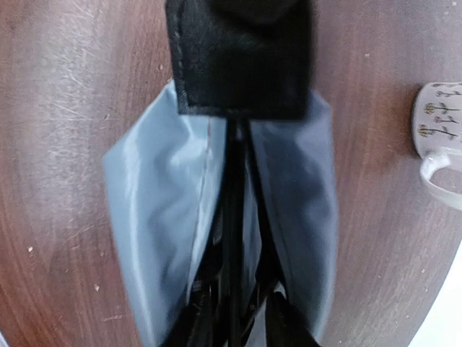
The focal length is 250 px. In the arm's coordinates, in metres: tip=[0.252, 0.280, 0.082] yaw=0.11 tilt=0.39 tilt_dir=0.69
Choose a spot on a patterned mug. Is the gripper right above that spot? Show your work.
Patterned mug: at (437, 119)
Spot straight below the gripper: (238, 303)
Offset right in the image ≈ 0.199 m
Offset up in the image ≈ 0.081 m
Image right, in the arm's axes = (cos(yaw), sin(yaw)) = (cos(0.11), sin(0.11)) = (0.994, 0.110)
Image up, in the arm's axes = (-sin(yaw), cos(yaw)) = (-0.110, 0.994)
Move = offset right × image right + offset up × image up = 0.199 × (0.994, 0.110) + 0.081 × (-0.110, 0.994) = (0.189, 0.102) m
Target = tip + move = (0.252, 0.280) + (0.189, 0.102) = (0.441, 0.382) m
Distance to move = √(0.189² + 0.102²) = 0.215 m
Lined up (within 0.02 m)? 0.215 ≥ 0.02, so no
